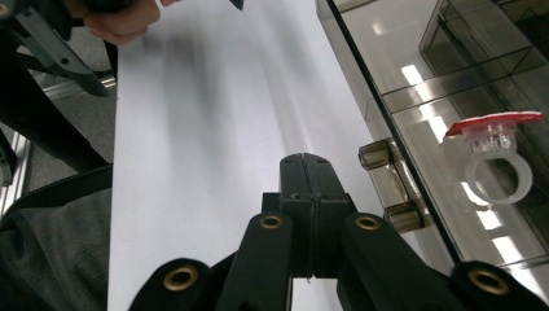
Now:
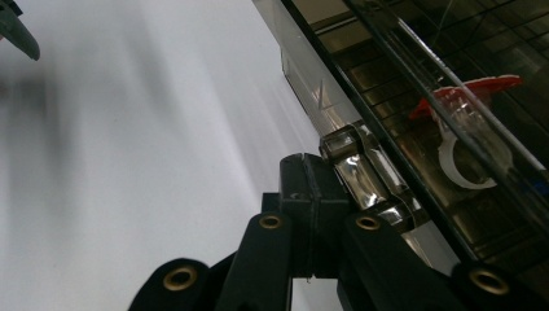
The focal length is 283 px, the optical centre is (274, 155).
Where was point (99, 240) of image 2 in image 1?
[247, 174]
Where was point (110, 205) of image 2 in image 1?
[256, 147]
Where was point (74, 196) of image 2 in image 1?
[224, 136]
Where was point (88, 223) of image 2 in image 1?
[237, 159]
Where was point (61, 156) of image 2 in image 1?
[210, 102]
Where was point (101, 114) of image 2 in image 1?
[244, 70]
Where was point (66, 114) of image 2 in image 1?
[213, 68]
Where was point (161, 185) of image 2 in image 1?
[302, 136]
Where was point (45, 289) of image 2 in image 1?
[205, 207]
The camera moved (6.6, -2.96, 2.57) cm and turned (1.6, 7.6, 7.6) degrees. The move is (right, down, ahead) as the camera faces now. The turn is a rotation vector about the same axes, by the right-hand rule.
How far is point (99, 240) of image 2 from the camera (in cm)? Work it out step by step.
Match in image 1: (247, 174)
Lens distortion: small
Without the rotation = (247, 174) rotated by (-1.6, -7.6, -7.6) degrees = (212, 188)
Disparity in x = 212 - 99 = 113 px
Pixels from centre = 212 - 274 = -62 px
Depth = (focal length · move right - pixels from centre · move ahead) / disparity = (283 · 6.6 - (-62) · 2.57) / 113 = (1867.8 - (-159.34)) / 113 = 2027.14 / 113 = 17.9 cm
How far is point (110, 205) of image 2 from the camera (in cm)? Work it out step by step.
Match in image 1: (256, 147)
Lens distortion: small
Without the rotation = (256, 147) rotated by (-1.6, -7.6, -7.6) degrees = (217, 160)
Disparity in x = 217 - 110 = 107 px
Pixels from centre = 217 - 274 = -57 px
Depth = (focal length · move right - pixels from centre · move ahead) / disparity = (283 · 6.6 - (-57) · 2.57) / 107 = (1867.8 - (-146.49)) / 107 = 2014.29 / 107 = 18.8 cm
